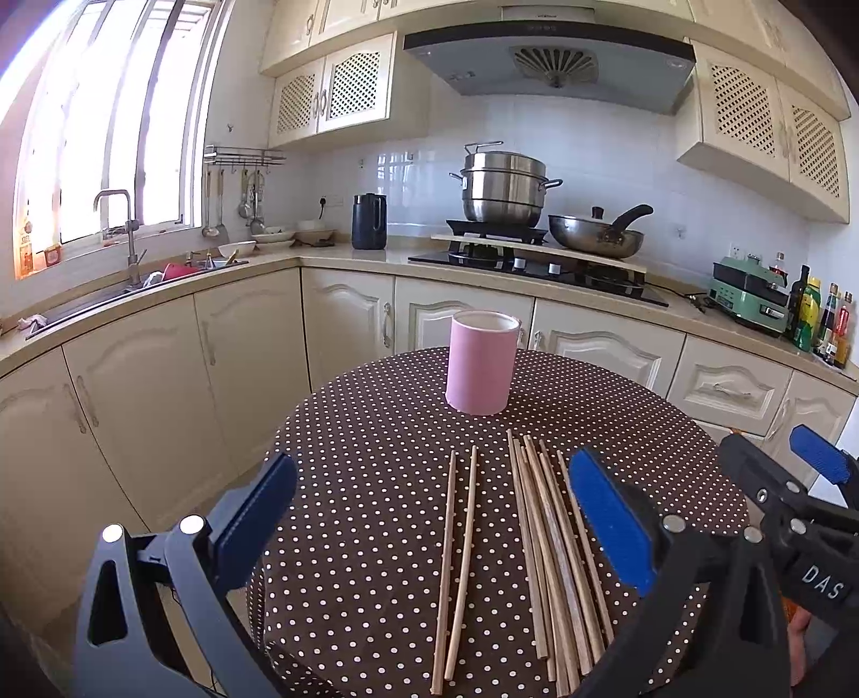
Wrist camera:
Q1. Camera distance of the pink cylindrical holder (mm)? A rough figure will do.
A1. That's 371 mm.

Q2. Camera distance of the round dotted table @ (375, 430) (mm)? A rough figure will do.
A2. That's 360 mm.

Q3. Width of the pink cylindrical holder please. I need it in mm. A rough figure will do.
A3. Around 79 mm, I'd say.

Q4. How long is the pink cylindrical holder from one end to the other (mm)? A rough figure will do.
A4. It measures roughly 136 mm.

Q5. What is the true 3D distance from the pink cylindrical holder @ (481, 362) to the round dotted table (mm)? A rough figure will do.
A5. It comes to 142 mm.

